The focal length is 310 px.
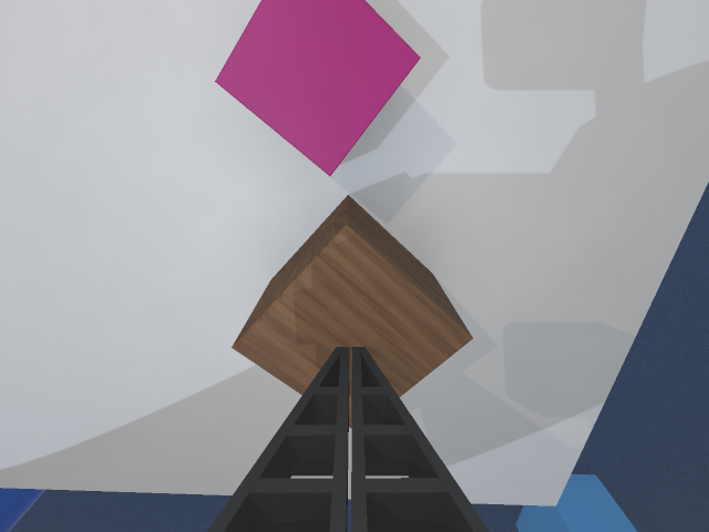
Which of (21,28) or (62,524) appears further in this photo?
(62,524)

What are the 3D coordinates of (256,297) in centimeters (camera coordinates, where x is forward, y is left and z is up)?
(17.3, 5.4, -1.8)

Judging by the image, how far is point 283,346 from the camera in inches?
4.39

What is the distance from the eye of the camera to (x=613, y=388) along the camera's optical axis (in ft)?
3.958

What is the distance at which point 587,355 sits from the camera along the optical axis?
19.0cm

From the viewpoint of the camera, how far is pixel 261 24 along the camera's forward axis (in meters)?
0.091

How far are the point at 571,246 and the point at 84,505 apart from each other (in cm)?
215.6

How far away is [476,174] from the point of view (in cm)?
15.0

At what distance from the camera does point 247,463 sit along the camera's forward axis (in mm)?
222

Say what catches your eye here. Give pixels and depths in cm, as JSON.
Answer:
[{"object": "block", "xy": [352, 307], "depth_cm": 10.6}]

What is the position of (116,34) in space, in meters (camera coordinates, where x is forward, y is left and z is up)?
(0.128, 0.098, 0.095)

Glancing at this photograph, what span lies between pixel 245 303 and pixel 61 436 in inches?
6.66

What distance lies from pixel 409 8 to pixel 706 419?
77.02 inches

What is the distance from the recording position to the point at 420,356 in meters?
0.114

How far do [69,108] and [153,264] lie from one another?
0.077 meters

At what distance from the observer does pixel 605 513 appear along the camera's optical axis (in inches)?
48.54

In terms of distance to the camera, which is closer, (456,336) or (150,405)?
(456,336)

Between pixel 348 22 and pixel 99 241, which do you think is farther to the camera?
pixel 99 241
